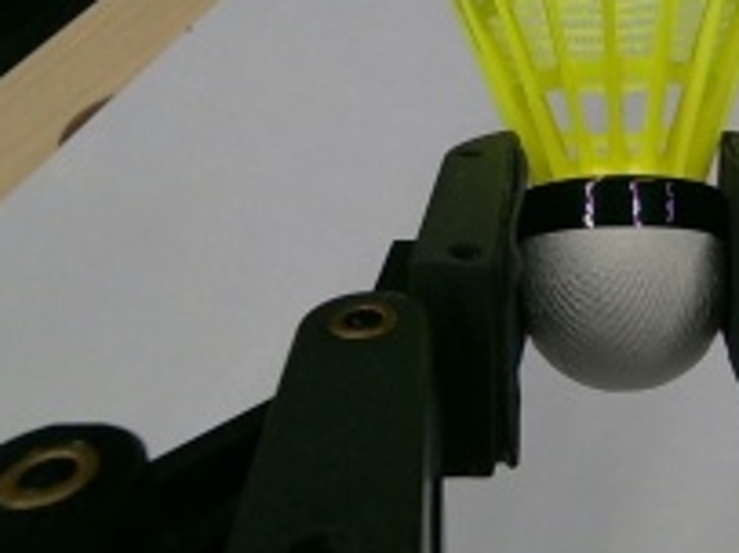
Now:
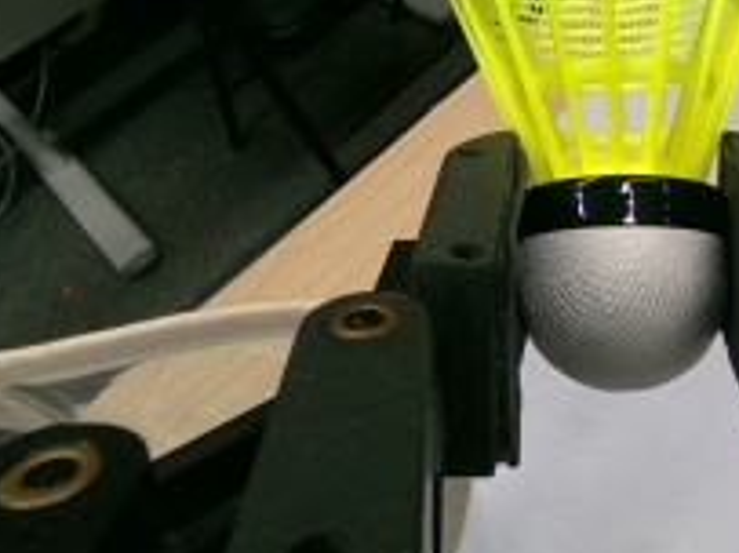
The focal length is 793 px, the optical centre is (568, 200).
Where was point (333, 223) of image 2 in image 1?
out of view
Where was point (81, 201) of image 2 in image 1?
out of view
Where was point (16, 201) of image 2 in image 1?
out of view
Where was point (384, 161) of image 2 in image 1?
out of view
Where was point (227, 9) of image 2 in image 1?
out of view
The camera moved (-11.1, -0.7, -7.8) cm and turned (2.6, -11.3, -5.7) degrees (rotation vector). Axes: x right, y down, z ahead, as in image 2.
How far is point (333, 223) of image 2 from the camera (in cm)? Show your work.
In image 1: out of view, so can't triangulate
Estimated depth: about 48.2 cm
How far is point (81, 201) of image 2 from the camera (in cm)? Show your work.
In image 1: out of view, so can't triangulate
Estimated depth: about 144.9 cm
